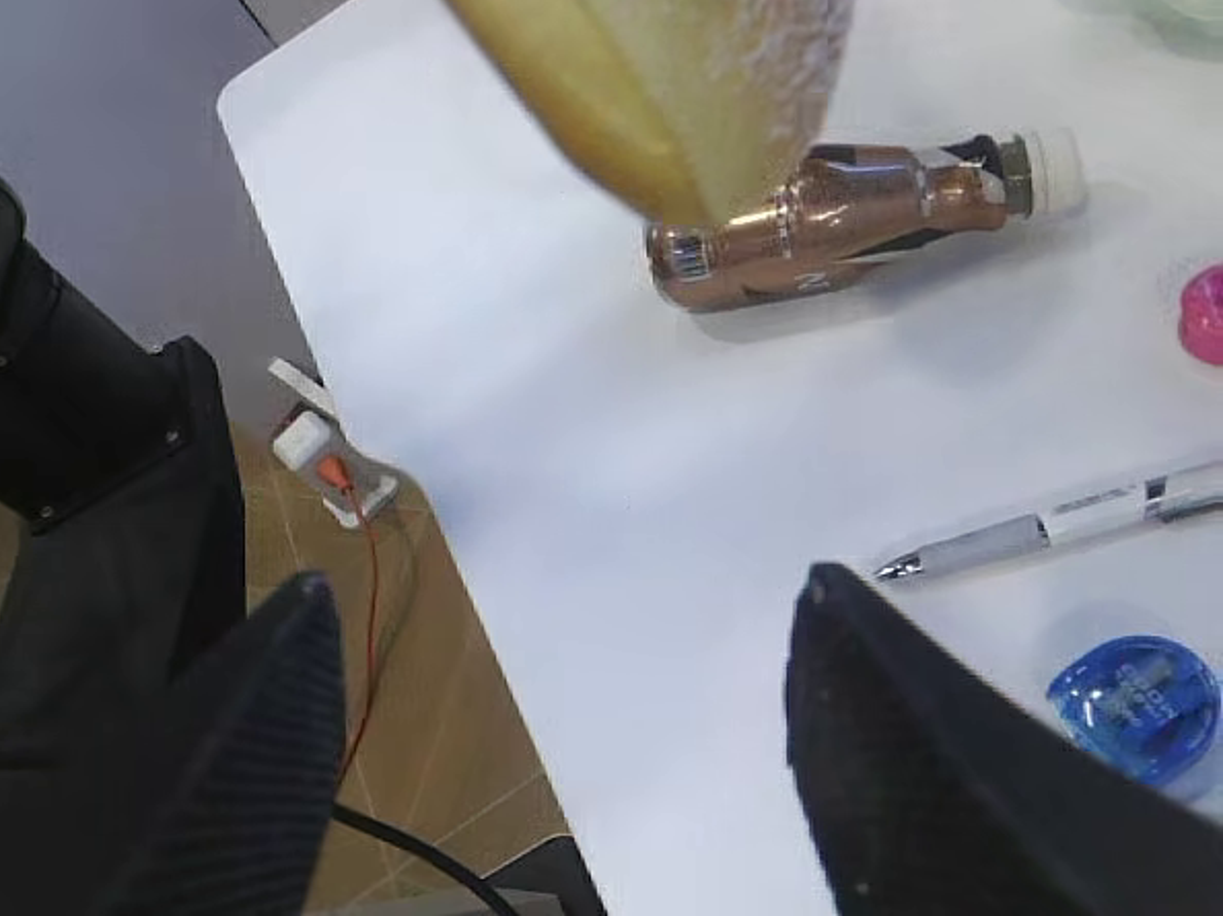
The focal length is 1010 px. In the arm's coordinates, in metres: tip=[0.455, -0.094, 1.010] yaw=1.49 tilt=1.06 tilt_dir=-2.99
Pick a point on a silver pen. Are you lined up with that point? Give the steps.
Silver pen: at (1189, 492)
Where the gripper would land, going straight down: (848, 871)
Error right in the image ≈ 0.124 m
Error up in the image ≈ 0.100 m
Image right, in the arm's axes = (cos(yaw), sin(yaw)) = (cos(1.49), sin(1.49)) = (0.081, 0.997)
Image up, in the arm's axes = (-sin(yaw), cos(yaw)) = (-0.997, 0.081)
Move = error right · image right + error up · image up = 0.124 · (0.081, 0.997) + 0.100 · (-0.997, 0.081) = (-0.090, 0.132) m
Target = tip + move = (0.455, -0.094) + (-0.090, 0.132) = (0.365, 0.038) m
Distance to move = √((-0.090)² + 0.132²) = 0.160 m
Lined up (within 0.02 m)? 0.160 ≥ 0.02, so no
